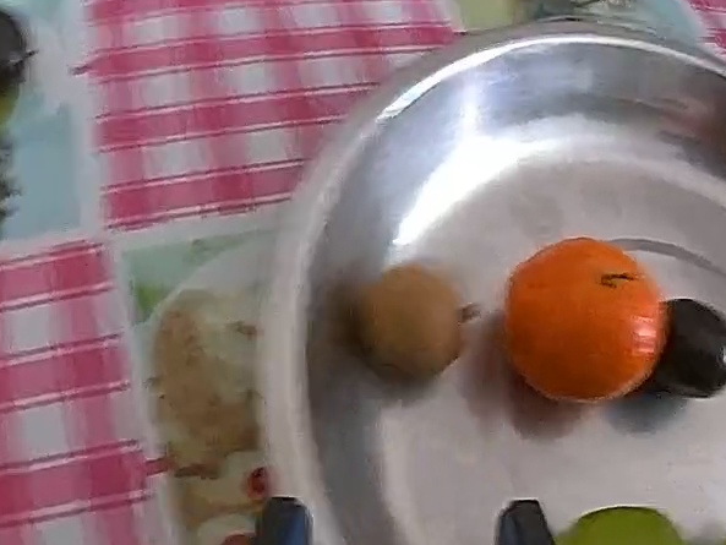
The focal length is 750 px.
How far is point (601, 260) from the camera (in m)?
0.18
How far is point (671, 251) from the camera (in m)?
0.23
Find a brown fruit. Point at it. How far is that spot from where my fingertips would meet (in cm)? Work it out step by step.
Where the fingertips would meet: at (393, 517), depth ≈ 13.1 cm
Brown fruit: at (405, 312), depth ≈ 17.4 cm
Ahead = object depth - fingertip depth = 17.4 - 13.1 = 4.3 cm
Right of the fingertips ≈ 0.3 cm
Down from the fingertips ≈ -3.7 cm
Total distance = √(ahead² + right² + down²) = √(4.3² + 0.3² + (-3.7)²) = 5.7 cm
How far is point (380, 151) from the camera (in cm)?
18.3
